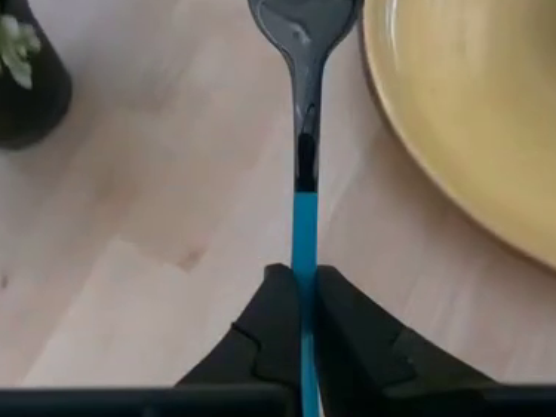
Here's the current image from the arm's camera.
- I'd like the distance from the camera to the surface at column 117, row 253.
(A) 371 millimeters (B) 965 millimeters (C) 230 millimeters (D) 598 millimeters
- (C)
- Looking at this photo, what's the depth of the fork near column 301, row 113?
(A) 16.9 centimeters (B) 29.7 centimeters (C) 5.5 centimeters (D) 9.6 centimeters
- (D)
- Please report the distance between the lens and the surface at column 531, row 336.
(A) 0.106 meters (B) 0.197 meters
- (B)
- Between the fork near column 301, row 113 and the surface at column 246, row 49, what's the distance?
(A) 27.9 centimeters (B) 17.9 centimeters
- (B)
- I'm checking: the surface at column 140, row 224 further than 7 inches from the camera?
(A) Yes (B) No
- (A)
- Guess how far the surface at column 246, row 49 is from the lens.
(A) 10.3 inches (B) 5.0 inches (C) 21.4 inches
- (A)
